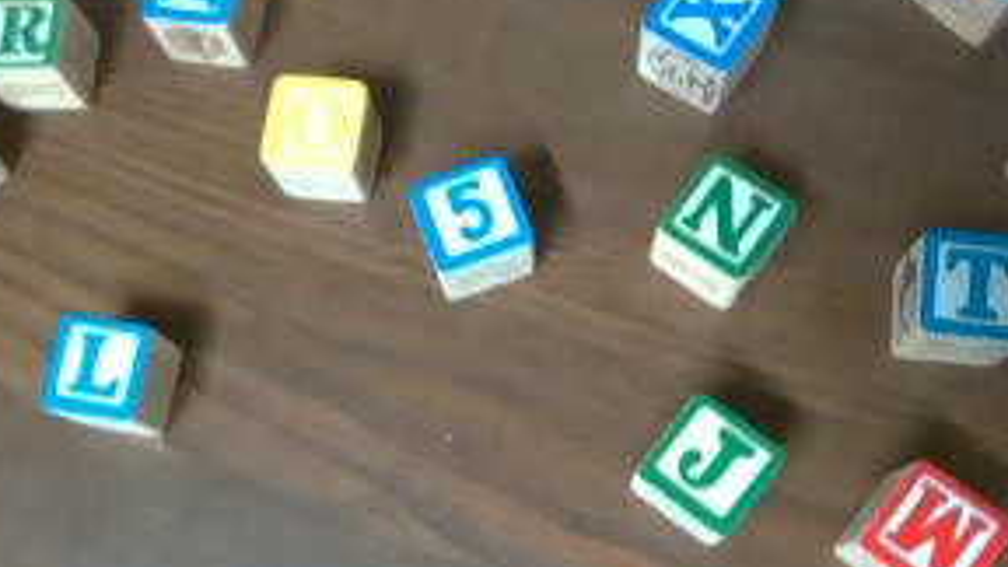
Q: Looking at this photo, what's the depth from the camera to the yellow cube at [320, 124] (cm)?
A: The yellow cube at [320, 124] sits about 35.3 centimeters away.
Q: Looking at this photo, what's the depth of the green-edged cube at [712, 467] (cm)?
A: The green-edged cube at [712, 467] sits about 31.4 centimeters away.
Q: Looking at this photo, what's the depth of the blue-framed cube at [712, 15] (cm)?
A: The blue-framed cube at [712, 15] sits about 34.1 centimeters away.
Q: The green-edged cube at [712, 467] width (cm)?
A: That'd be about 3.0 centimeters.
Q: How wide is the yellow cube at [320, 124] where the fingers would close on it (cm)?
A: About 3.6 centimeters.
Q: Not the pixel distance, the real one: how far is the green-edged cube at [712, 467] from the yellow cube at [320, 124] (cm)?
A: The distance is about 15.6 centimeters.
